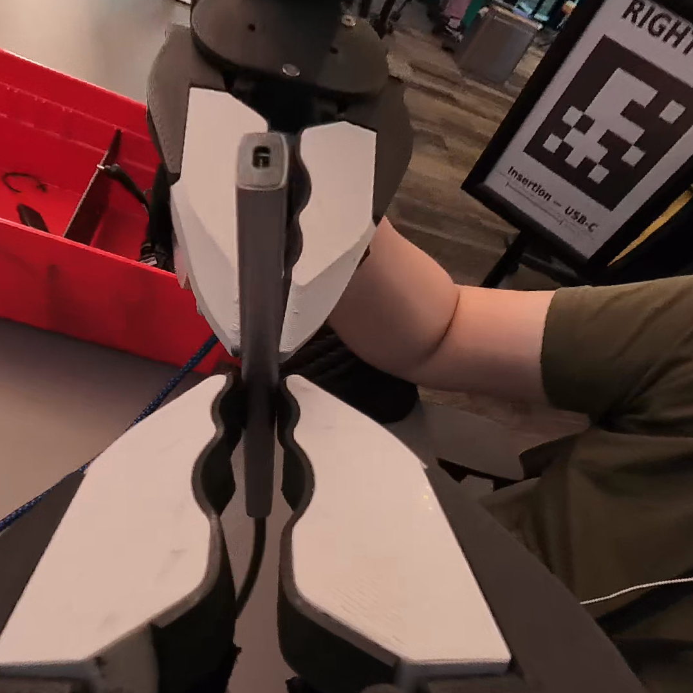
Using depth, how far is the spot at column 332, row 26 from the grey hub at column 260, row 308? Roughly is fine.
Looks like 155 millimetres.
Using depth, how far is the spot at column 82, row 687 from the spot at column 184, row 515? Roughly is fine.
Looks like 29 millimetres.
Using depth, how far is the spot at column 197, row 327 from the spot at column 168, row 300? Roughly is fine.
Looks like 33 millimetres.
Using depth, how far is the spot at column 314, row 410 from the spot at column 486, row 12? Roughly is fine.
Looks like 4535 millimetres.
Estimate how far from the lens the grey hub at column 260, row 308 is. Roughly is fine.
103 millimetres from the camera.
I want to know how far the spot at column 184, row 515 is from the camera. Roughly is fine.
78 millimetres.
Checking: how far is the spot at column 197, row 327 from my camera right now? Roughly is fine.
The camera is 387 millimetres from the spot at column 197, row 327.
